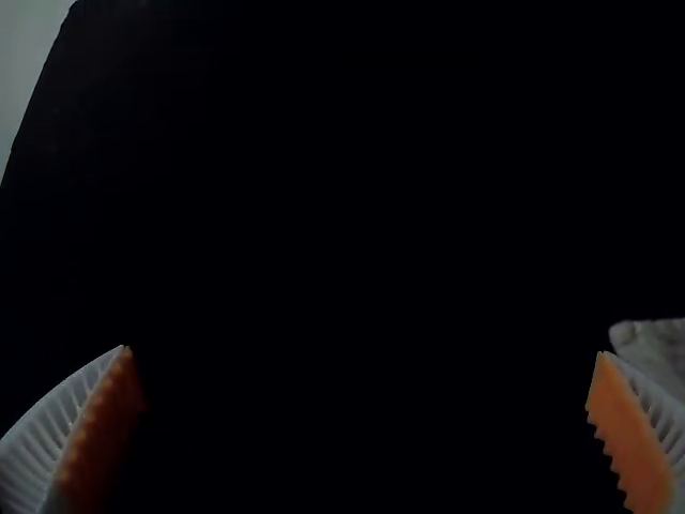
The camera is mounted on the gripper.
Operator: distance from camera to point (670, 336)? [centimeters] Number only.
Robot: 26.1
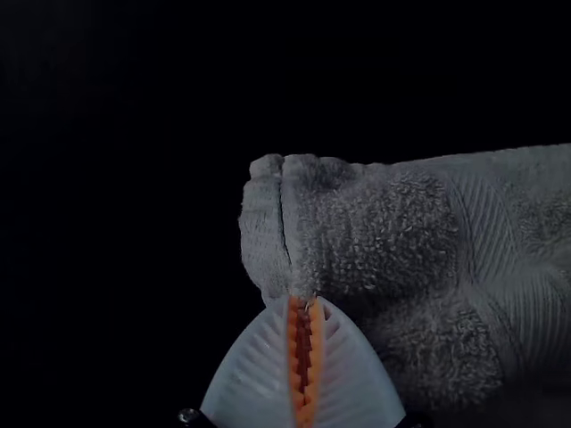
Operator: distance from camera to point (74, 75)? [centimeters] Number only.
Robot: 25.8
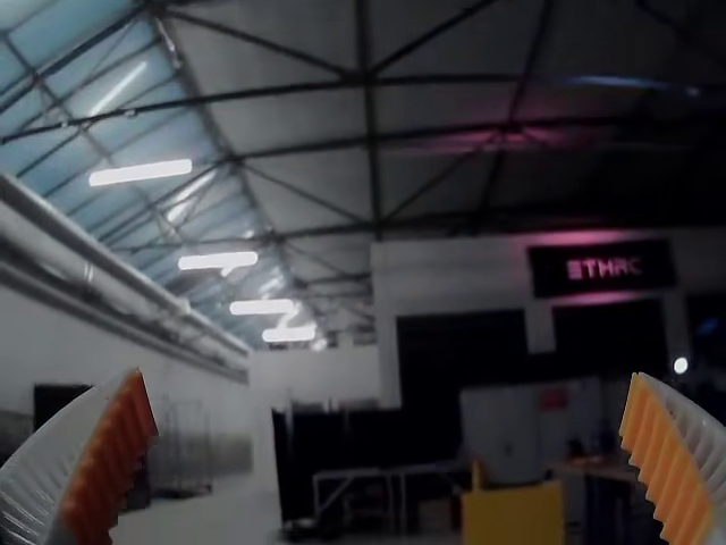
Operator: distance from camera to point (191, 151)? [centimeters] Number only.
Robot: 619.5
